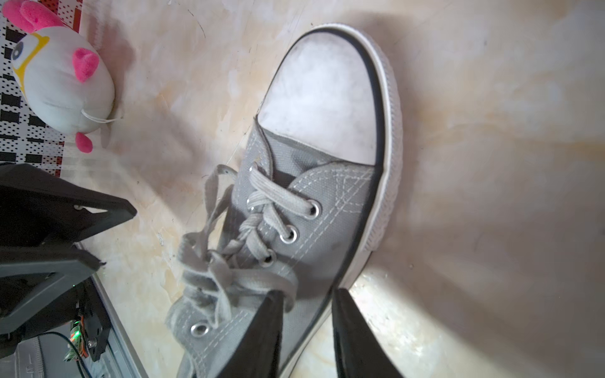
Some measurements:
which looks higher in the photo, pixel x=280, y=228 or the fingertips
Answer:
Pixel x=280, y=228 is higher in the photo.
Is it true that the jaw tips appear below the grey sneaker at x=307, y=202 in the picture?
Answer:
Yes.
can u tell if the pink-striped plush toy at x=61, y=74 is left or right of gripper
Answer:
From what I can see, left.
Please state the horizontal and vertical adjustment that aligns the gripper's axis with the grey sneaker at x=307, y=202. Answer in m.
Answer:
The gripper should go 0.001 m to the right and 0.037 m up.
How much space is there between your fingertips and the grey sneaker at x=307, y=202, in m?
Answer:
Close to 0.044 m.
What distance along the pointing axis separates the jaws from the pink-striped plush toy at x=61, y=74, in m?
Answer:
0.216 m ahead.
